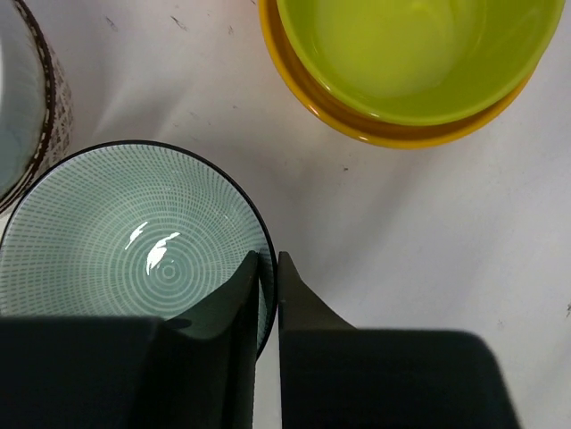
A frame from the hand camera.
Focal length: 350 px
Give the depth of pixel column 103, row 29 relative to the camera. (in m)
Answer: 0.186 m or so.
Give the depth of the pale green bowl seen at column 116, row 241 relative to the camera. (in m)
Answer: 0.164 m or so.
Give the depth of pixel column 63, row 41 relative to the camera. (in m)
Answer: 0.185 m or so.
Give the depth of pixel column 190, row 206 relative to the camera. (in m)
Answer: 0.161 m or so.
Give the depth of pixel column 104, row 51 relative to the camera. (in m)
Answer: 0.186 m or so.
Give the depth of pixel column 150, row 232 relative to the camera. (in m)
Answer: 0.168 m or so.
